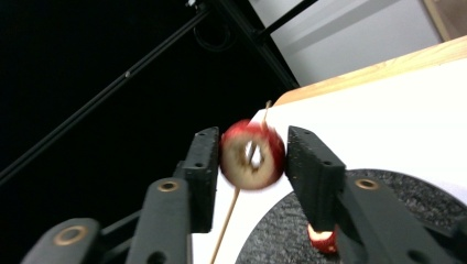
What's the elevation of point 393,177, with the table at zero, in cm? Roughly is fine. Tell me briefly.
Relative to the table, the height of point 393,177 is 2 centimeters.
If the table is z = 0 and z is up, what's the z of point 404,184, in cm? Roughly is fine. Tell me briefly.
Point 404,184 is 2 centimeters above the table.
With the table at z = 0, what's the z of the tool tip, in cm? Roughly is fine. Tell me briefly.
The fingertips are 15 centimeters off the table.
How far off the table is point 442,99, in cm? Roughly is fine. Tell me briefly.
Measured up from the table, point 442,99 is at 0 centimeters.
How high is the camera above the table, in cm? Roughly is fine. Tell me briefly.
The camera is 20 centimeters above the table.
